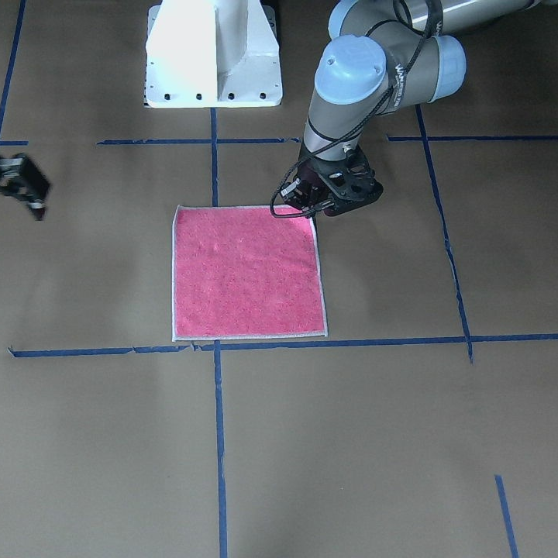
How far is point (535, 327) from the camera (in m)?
0.875
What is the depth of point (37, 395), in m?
0.793
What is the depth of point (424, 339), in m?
0.855
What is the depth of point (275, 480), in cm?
75.7
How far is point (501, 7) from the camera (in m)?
0.778
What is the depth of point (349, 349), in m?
0.844
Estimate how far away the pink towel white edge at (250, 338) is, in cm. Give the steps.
Edges: (173, 341), (327, 335)
Actual size ≈ 24.2 cm
Size in pixels = √((327 − 173)² + (341 − 335)²) = 154 px
Focal length ≈ 540 px
Depth = focal length × actual size ÷ size in pixels = 540 × 24.2 ÷ 154 = 84.9 cm
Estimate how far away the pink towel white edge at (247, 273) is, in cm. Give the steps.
Edges: (172, 273), (322, 273)
Actual size ≈ 25.0 cm
Size in pixels = 322 − 172 = 150 px
Depth = focal length × actual size ÷ size in pixels = 540 × 25.0 ÷ 150 = 90.0 cm
